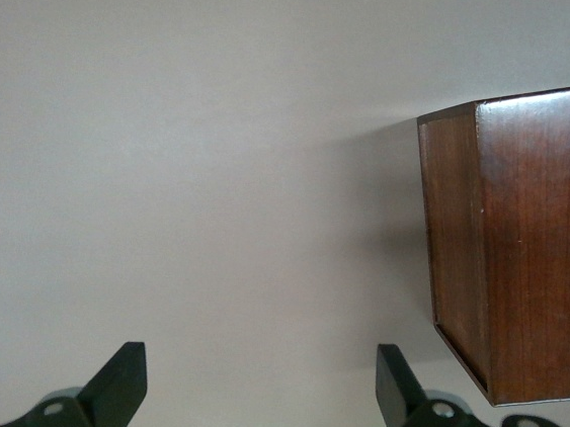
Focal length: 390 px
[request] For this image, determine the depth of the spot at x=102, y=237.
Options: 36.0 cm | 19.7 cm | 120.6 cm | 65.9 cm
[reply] 65.9 cm
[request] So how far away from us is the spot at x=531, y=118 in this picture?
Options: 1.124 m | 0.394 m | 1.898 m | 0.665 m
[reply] 0.394 m
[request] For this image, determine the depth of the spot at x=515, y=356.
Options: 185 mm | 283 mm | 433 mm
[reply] 433 mm
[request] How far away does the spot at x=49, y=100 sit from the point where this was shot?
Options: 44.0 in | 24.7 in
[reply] 24.7 in
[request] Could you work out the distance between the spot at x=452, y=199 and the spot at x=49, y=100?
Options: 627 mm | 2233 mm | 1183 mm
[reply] 627 mm
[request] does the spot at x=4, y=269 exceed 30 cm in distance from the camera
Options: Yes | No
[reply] Yes
